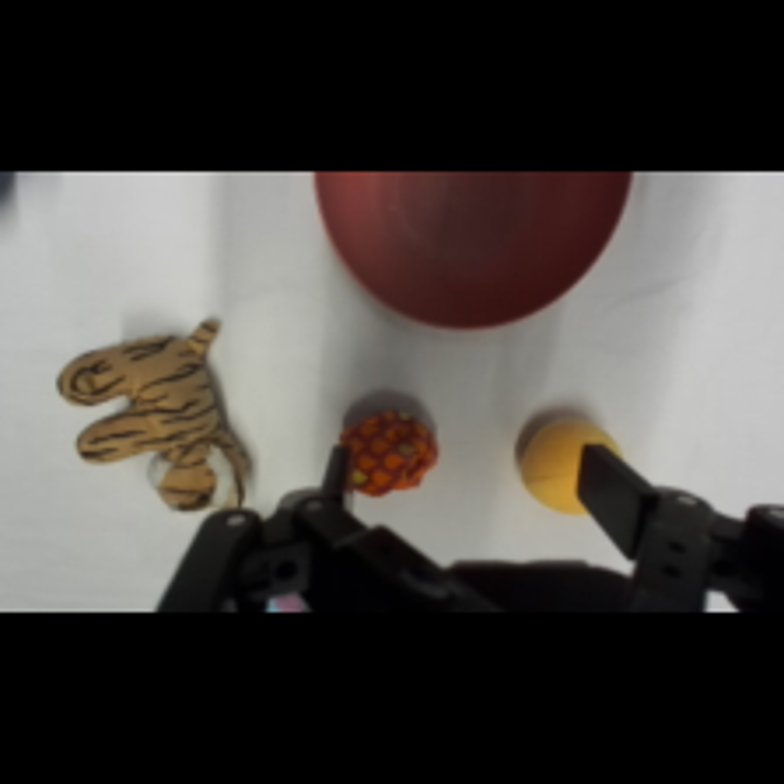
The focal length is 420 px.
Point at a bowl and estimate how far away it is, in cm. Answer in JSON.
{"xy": [474, 246], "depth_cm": 29.7}
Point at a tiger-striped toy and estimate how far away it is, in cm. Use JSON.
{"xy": [155, 414], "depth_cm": 27.1}
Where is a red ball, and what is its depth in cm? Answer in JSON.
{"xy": [386, 446], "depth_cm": 28.9}
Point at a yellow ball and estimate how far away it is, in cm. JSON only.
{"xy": [558, 460], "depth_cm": 29.1}
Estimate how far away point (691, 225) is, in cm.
29.6
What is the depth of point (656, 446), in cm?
33.7
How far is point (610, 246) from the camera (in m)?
0.30
